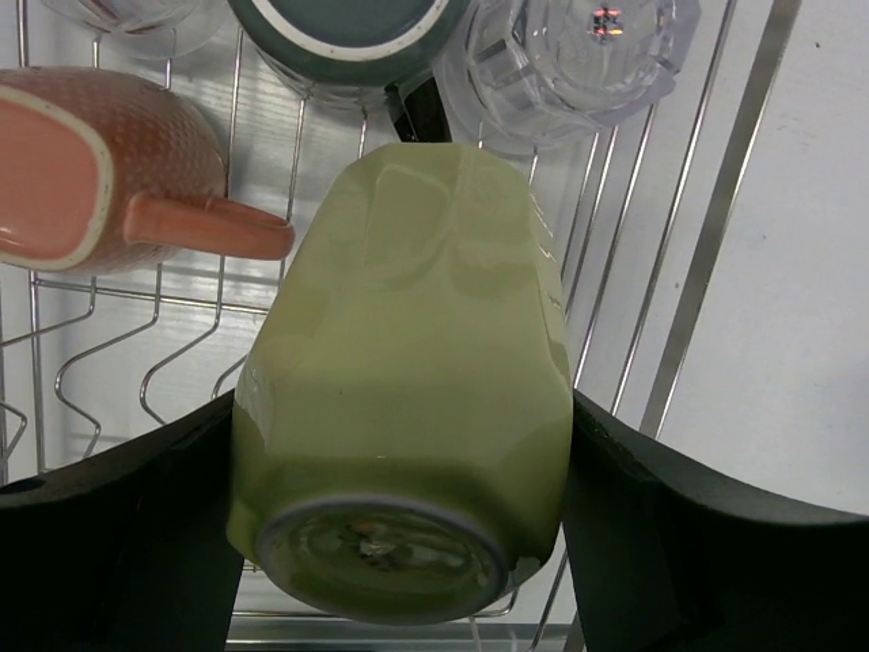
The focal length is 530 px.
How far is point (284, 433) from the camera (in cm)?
9.0
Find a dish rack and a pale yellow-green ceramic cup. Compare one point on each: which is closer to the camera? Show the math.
Dish rack: pixel (110, 356), depth ≈ 29.6 cm
Pale yellow-green ceramic cup: pixel (402, 413), depth ≈ 9.0 cm
Depths: 9.0 < 29.6
Closer: pale yellow-green ceramic cup
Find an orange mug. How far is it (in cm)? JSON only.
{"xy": [113, 169], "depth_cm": 15.6}
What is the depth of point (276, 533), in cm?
9.2
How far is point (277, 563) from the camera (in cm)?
10.0
